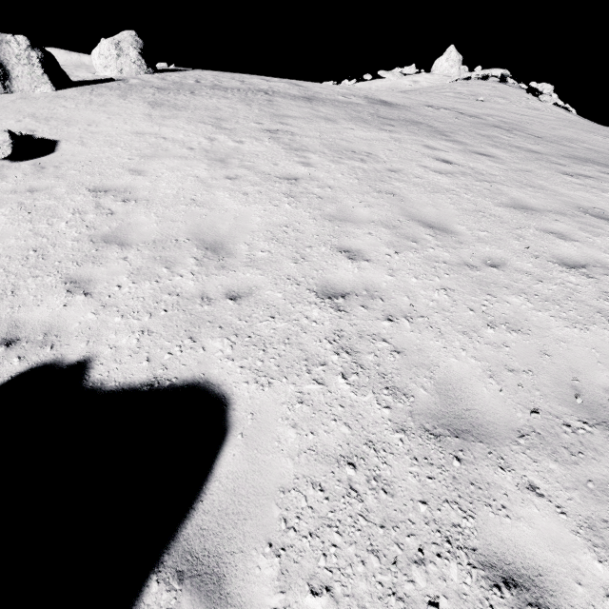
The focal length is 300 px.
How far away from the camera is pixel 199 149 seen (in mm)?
8641

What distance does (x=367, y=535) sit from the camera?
2.36 meters

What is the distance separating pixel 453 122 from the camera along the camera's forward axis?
13.3 m

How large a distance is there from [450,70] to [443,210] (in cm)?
3857

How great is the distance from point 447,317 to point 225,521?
11.2 ft

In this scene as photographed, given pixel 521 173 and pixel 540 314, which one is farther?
pixel 521 173

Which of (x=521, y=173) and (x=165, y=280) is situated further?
(x=521, y=173)

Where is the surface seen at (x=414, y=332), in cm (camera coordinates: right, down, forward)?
(139, 36, 386)

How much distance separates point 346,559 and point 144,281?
4.14 metres

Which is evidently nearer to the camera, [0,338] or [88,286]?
[0,338]

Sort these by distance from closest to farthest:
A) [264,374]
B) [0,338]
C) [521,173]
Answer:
1. [264,374]
2. [0,338]
3. [521,173]

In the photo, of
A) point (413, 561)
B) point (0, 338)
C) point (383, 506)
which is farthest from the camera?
point (0, 338)

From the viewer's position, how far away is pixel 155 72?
751 inches

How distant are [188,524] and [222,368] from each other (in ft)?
4.73

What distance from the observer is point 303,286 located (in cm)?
445

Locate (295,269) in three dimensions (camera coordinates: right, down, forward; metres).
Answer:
(-0.14, -0.54, 4.74)

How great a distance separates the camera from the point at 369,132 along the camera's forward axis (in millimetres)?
10727

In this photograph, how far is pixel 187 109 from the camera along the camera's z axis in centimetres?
1201

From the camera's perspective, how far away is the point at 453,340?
3785 millimetres

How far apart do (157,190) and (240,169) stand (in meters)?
2.08

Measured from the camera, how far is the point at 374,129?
11.1 meters

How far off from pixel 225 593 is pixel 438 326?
339 centimetres

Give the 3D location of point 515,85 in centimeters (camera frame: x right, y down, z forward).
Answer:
(1925, -2003, 2781)
